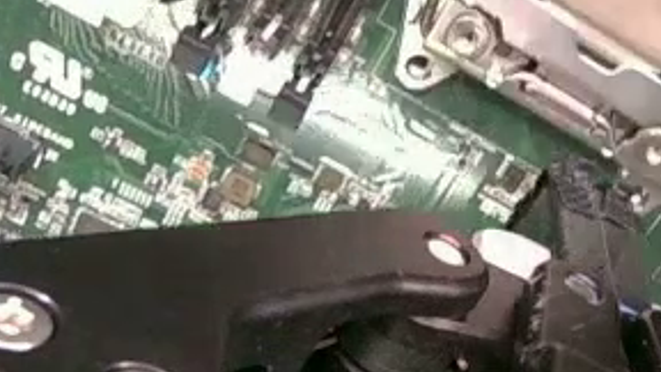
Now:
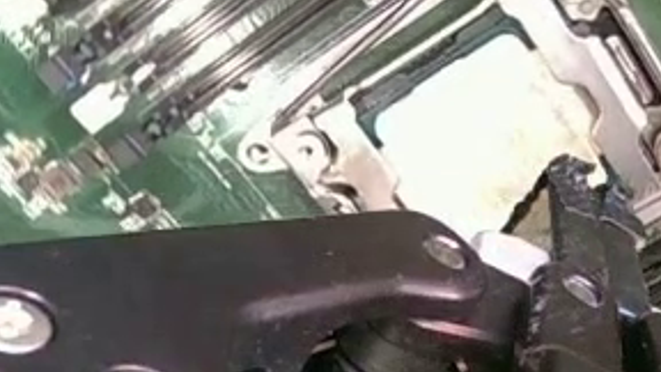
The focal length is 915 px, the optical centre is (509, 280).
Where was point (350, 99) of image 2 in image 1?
out of view
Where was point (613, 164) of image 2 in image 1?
out of view
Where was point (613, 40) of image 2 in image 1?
out of view
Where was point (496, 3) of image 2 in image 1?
out of view
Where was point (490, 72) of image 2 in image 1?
out of view
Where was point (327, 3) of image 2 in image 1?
out of view
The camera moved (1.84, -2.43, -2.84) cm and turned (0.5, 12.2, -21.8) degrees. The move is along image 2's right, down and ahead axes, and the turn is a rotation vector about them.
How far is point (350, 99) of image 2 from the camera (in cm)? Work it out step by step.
In image 1: out of view, so can't triangulate
Depth ≈ 20.1 cm
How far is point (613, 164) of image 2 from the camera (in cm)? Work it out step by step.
In image 1: out of view, so can't triangulate
Depth ≈ 20.7 cm
